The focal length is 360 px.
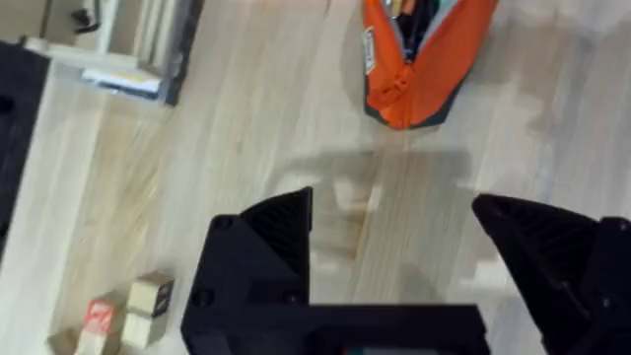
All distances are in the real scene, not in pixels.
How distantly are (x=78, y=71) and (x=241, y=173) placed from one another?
20.3 cm

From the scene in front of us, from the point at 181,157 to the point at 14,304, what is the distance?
271mm

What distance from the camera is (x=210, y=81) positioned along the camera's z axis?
0.388 meters

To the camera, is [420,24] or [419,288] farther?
[419,288]

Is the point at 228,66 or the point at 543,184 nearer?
the point at 543,184

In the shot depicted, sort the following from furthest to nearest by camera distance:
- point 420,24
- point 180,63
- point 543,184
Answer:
point 180,63
point 543,184
point 420,24

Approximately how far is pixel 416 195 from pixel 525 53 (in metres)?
0.164

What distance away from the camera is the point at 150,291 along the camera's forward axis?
0.358 m

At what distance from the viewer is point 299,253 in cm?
14.7

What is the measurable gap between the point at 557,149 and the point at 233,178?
12.24 inches

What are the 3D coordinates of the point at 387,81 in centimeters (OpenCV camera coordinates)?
(5.8, -7.7, 27.8)

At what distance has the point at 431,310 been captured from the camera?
4.02 inches

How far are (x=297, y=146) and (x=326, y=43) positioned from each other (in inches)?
4.28

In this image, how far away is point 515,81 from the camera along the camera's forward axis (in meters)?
0.333

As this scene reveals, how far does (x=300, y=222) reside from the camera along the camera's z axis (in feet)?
0.553

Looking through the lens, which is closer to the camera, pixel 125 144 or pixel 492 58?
pixel 492 58

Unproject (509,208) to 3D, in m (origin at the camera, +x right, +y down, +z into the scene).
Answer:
(0.099, 0.014, 0.181)

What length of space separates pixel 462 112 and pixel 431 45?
10.3 centimetres

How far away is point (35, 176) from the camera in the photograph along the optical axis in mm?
425

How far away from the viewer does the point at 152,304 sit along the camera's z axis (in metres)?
0.357

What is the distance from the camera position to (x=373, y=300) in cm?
34.6

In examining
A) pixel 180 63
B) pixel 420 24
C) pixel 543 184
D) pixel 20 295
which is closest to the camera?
pixel 420 24

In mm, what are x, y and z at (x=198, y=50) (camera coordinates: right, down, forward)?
(-125, -143, 393)
